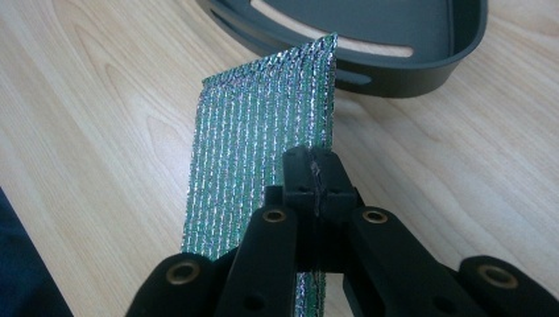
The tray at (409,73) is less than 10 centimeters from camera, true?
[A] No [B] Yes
A
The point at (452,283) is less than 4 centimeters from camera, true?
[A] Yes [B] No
B
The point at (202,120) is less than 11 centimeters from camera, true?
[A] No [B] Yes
A
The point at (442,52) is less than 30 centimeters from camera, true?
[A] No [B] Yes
B
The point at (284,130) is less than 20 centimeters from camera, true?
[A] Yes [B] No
A
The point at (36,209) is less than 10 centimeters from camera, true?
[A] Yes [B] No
B
